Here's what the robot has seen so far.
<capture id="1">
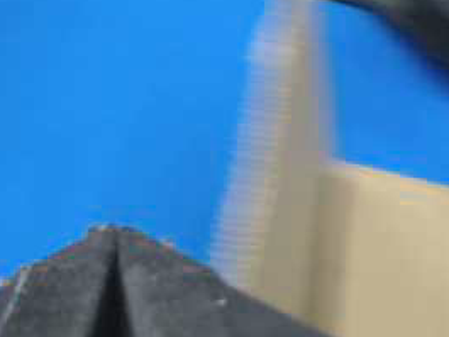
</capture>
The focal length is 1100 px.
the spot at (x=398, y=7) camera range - 73.8 cm
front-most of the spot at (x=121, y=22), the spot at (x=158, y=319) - the spot at (x=158, y=319)
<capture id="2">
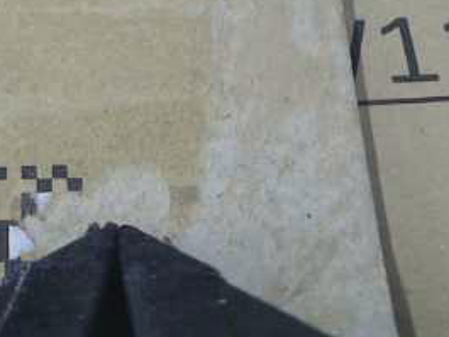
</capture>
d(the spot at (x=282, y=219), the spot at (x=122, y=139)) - 3.5 cm
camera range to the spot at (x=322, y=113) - 21.4 cm
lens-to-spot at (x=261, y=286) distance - 19.3 cm
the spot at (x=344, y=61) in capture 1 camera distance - 70.5 cm
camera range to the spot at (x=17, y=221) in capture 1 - 55.5 cm
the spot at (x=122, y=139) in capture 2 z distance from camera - 21.1 cm
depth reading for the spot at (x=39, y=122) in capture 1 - 62.1 cm
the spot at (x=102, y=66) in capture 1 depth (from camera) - 66.9 cm
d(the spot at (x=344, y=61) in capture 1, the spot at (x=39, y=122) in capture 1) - 20.3 cm
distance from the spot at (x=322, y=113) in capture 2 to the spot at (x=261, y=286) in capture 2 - 4.0 cm
